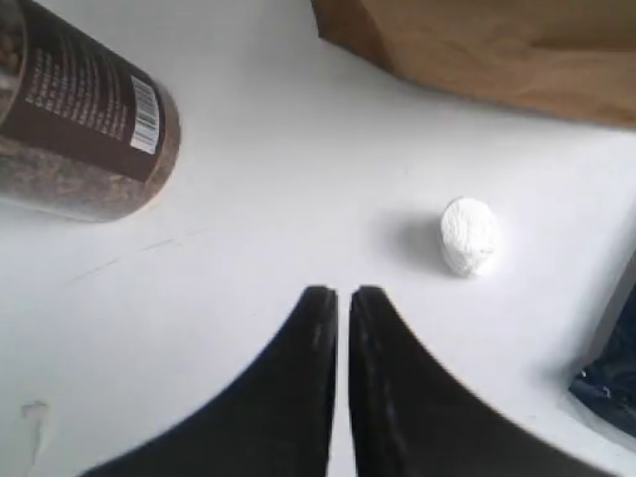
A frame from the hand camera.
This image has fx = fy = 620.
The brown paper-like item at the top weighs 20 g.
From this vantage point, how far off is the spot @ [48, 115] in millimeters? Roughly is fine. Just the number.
207

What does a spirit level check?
A spirit level checks whether a surface is perfectly horizontal or vertical.

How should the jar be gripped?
Firmly around its sides, without squeezing too hard.

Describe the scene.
A dark gripper reaches in over a white surface from the bottom of the view. A container with a barcode label lies at the upper left, and brown paper-like material is at the top. A small white object sits to the right of centre, with something dark blue at the right edge.

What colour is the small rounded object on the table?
The small rounded object is white.

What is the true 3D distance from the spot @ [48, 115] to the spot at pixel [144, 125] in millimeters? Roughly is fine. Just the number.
49

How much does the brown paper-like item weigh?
20 g

